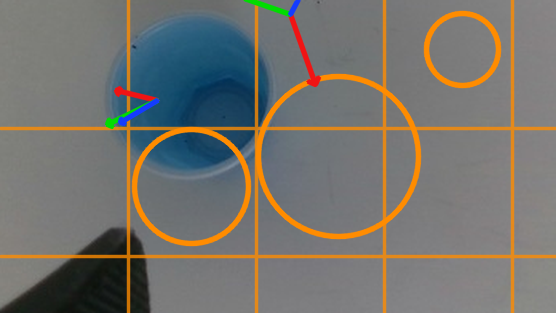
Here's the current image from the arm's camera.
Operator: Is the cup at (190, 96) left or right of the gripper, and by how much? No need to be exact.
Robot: 79 mm left
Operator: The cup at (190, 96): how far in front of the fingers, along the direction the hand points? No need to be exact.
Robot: Roughly 252 mm
